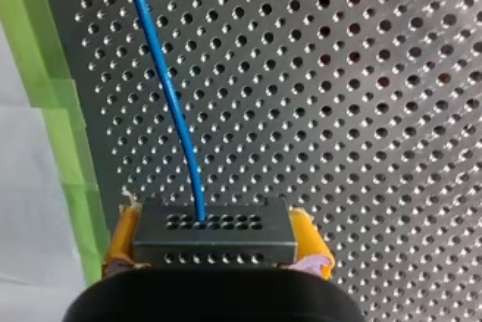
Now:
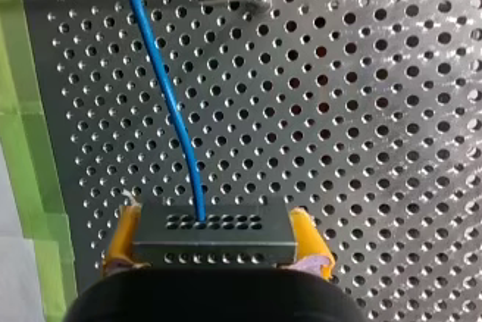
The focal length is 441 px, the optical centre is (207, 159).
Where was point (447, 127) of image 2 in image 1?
out of view
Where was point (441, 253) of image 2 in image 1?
[472, 101]
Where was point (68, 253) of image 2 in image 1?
[78, 122]
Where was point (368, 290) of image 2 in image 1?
[389, 143]
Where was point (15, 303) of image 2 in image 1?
[31, 175]
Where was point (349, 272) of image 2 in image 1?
[370, 126]
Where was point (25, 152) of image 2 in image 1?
[20, 11]
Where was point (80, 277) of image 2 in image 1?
[93, 145]
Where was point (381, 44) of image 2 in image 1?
out of view
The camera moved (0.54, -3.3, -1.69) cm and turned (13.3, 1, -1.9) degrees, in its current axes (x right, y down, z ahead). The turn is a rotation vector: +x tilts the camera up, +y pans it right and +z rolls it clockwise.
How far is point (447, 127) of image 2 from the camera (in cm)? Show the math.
Same point in image 1: out of view, so can't triangulate
Depth by eye: about 31.5 cm
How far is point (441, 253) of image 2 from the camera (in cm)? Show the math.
Same point in image 1: (472, 101)
Lens distortion: small
Without the rotation = (472, 101) rotated by (-13.3, -1, 1.9) degrees = (461, 213)
Parallax in y = 213 - 253 = -40 px
Pixels from centre = 213 - 159 = 54 px
Depth = (focal length * move down - pixels from centre * move ahead) / parallax = (441 * (-3.3) - 54 * (-1.69)) / (-40) = (-1455.3 - (-91.26)) / (-40) = -1364.04 / (-40) = 34.1 cm
